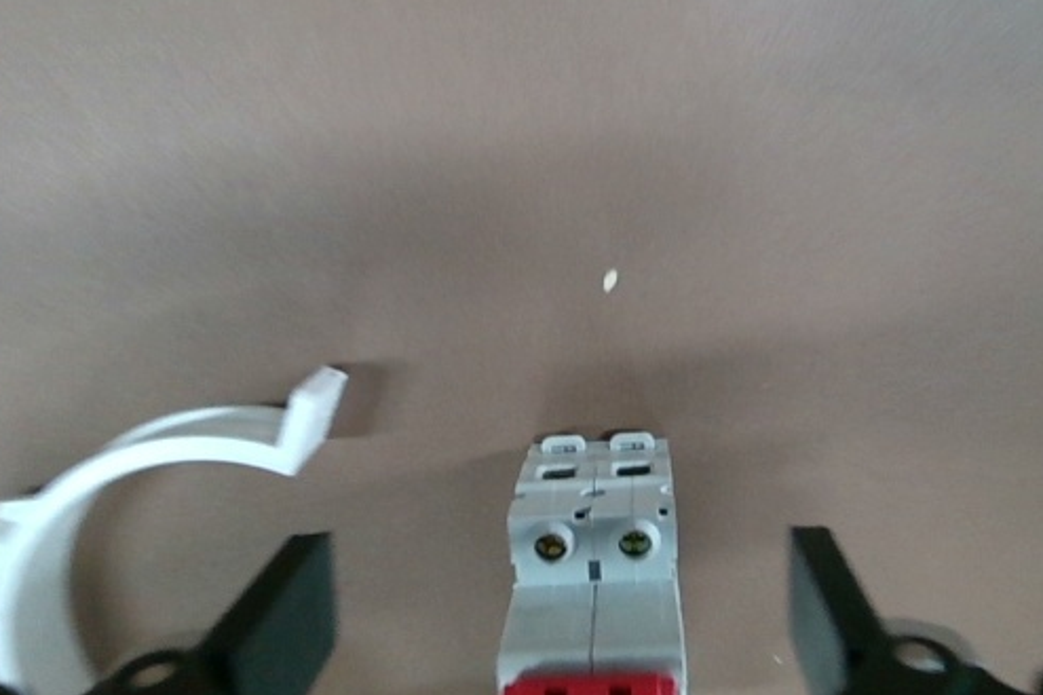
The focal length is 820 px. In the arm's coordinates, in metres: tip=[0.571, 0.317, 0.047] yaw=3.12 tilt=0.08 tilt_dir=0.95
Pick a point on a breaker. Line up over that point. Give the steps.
Breaker: pixel (592, 615)
Spot straight below the gripper: (563, 536)
Gap right in the image ~ 0.006 m
Gap up in the image ~ -0.012 m
Image right, in the arm's axes = (cos(yaw), sin(yaw)) = (cos(3.12), sin(3.12)) = (-1.000, 0.022)
Image up, in the arm's axes = (-sin(yaw), cos(yaw)) = (-0.022, -1.000)
Move = gap right * image right + gap up * image up = 0.006 * (-1.000, 0.022) + (-0.012) * (-0.022, -1.000) = (-0.006, 0.012) m
New position = tip + move = (0.571, 0.317) + (-0.006, 0.012) = (0.565, 0.329) m
Distance to move = sqrt((-0.006)**2 + 0.012**2) = 0.013 m
Already lined up (within 0.02 m)? 0.013 < 0.02, so yes
